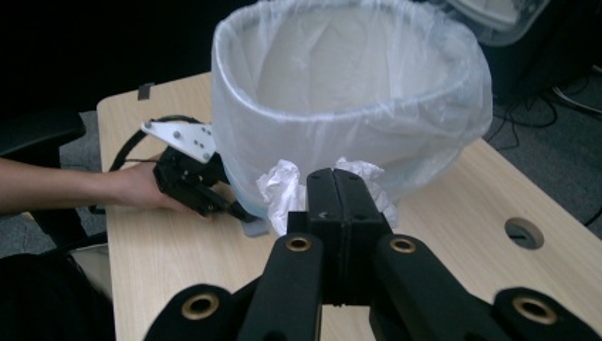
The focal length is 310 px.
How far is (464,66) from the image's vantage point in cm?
24.1

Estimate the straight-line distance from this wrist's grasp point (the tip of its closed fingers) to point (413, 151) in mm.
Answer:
155

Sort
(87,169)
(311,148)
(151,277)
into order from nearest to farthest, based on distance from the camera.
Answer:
1. (311,148)
2. (151,277)
3. (87,169)

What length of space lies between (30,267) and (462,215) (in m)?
0.60

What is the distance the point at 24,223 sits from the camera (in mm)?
1179

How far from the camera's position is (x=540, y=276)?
384 millimetres

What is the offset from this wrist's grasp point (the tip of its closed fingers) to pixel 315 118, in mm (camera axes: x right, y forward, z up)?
(1, 90, 40)

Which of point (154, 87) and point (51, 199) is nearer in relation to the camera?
point (51, 199)

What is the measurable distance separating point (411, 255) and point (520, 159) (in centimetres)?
168.6

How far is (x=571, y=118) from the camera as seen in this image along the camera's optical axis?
1609 mm

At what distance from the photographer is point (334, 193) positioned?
3.60 inches

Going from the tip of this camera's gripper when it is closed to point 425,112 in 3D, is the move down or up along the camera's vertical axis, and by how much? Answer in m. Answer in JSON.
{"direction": "up", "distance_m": 0.048}

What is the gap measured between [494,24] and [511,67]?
152.3cm

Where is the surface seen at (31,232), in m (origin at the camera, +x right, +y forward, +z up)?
(-1.018, 1.160, -0.234)

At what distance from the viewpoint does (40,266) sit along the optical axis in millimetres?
427

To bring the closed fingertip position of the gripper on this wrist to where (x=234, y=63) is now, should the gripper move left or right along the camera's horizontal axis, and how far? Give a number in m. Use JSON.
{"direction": "left", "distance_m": 0.070}

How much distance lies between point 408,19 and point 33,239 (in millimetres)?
1444

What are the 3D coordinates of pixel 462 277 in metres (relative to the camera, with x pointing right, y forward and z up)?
(0.201, 0.381, -0.133)

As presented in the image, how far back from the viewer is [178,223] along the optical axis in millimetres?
423

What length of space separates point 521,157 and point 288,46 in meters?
1.52

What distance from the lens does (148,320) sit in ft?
1.14

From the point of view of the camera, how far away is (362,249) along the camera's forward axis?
0.08 meters

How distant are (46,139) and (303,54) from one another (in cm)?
41.7

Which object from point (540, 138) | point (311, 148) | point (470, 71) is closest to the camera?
point (311, 148)

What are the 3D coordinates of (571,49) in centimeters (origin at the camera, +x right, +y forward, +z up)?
(126.0, 142.8, 56.5)

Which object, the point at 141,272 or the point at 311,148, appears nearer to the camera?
the point at 311,148

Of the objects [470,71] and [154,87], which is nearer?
[470,71]
